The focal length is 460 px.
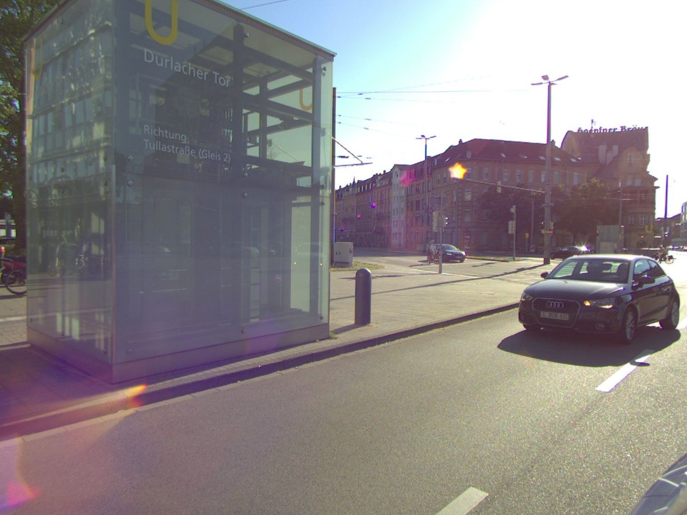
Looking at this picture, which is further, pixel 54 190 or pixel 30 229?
pixel 30 229

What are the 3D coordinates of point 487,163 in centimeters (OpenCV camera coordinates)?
(2454, -1553, 8101)

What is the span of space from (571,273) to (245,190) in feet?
21.1

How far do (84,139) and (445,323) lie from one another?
6.81 m

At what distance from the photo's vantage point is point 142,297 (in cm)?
468

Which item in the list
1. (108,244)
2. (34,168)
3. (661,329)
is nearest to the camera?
(108,244)

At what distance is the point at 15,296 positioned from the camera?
10.6 metres

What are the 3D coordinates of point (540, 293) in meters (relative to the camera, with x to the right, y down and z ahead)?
(3.37, 0.59, 8.24)

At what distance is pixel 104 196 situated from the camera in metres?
4.53

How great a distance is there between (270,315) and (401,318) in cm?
363

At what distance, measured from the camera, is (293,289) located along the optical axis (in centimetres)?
642

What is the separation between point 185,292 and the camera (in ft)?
16.6

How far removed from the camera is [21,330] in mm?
7337

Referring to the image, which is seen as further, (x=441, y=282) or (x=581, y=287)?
(x=441, y=282)

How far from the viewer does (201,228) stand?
5.20 m

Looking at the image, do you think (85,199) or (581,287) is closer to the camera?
(85,199)

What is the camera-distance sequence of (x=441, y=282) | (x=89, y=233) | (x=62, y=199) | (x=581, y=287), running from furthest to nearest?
(x=441, y=282) > (x=581, y=287) > (x=62, y=199) > (x=89, y=233)

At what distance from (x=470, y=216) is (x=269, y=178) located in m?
79.0

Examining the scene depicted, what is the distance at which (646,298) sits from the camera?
8196 mm

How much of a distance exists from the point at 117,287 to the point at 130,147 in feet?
4.50

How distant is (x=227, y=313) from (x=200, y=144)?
197 cm

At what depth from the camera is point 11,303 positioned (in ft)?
31.8

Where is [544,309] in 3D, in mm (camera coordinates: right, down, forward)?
(3396, 855, 8154)
